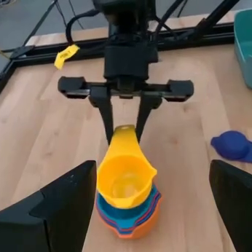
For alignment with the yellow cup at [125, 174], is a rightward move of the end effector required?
no
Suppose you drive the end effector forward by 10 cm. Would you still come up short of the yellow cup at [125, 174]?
yes
